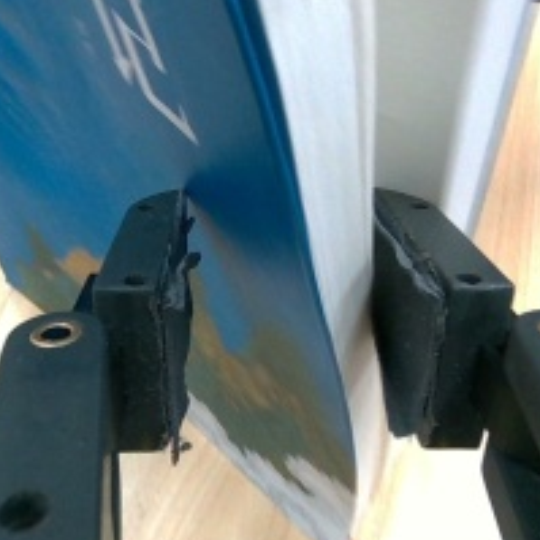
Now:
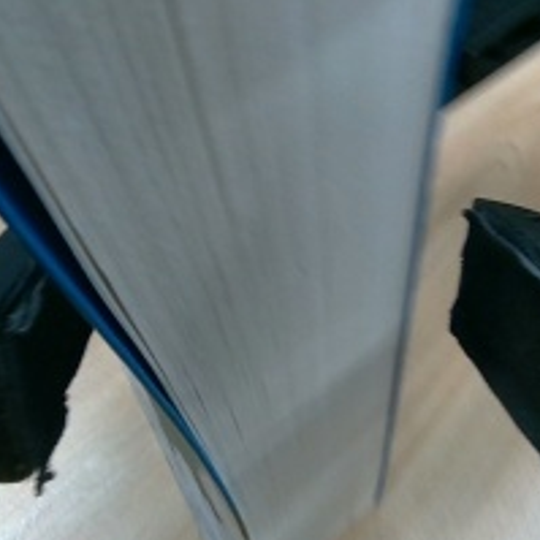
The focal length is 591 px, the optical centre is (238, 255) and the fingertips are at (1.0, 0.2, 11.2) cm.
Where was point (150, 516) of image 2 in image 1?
[242, 513]
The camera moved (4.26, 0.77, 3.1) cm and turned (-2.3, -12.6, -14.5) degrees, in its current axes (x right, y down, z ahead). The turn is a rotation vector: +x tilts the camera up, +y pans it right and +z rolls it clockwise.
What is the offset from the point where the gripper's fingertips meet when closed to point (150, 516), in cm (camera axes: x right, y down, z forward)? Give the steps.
Match in image 1: (242, 513)
Lens distortion: small
Corrected for the turn = (242, 513) rotated by (2.3, 12.6, 14.5) degrees = (309, 498)
Parallax in x = 309 − 150 = 159 px
Pixels from centre = 309 − 238 = 71 px
Depth = (focal length × move right − pixels from centre × move ahead) ÷ parallax = (591 × 4.26 − 71 × 3.1) ÷ 159 = (2517.66 − 220.1) ÷ 159 = 2297.56 ÷ 159 = 14.5 cm
Right of the camera = (x − centre x) × depth ÷ focal length = (150 − 238) × 14.5 ÷ 591 = -2.2 cm
Down from the camera = (y − centre y) × depth ÷ focal length = (516 − 255) × 14.5 ÷ 591 = 6.4 cm
Offset = (right, down, depth) − fingertips = (-2.2, 6.4, 14.5) − (1.0, 0.2, 11.2) = (-3.2, 6.2, 3.3) cm
Would closing now pinch that exact spot? no
